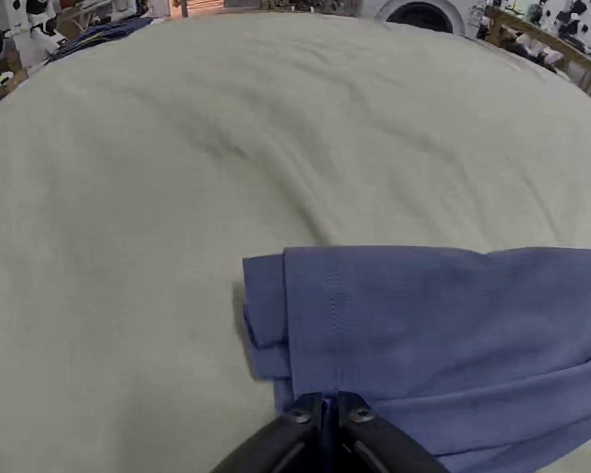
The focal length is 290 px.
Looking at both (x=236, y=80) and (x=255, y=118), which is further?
(x=236, y=80)

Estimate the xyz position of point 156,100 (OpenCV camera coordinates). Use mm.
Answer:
(-143, -141, 259)

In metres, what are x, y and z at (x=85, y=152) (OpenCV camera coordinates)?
(-0.183, -0.077, 0.207)

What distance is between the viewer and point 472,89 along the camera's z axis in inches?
13.16

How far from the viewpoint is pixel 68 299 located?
129 mm

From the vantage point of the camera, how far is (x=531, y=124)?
0.29 meters

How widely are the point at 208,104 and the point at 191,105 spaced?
0.02 m

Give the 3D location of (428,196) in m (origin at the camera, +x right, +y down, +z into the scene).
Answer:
(0.088, -0.028, 0.179)

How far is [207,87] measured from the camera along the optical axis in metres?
0.28

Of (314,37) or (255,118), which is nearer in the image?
(255,118)

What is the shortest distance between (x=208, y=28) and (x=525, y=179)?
0.66 meters

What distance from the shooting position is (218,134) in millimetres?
212

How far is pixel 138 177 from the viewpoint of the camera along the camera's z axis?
0.602 feet

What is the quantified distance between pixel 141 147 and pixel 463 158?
0.855 ft

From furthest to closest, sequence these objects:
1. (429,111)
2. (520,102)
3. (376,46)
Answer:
(376,46) → (520,102) → (429,111)

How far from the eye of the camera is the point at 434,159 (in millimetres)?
206

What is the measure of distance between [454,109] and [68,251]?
37.2 centimetres

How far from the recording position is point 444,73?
36.5cm

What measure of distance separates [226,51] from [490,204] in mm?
404

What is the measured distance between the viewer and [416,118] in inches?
9.74

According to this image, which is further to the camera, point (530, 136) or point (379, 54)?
point (379, 54)

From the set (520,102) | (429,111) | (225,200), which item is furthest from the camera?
(520,102)

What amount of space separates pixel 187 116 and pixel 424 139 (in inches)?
8.03
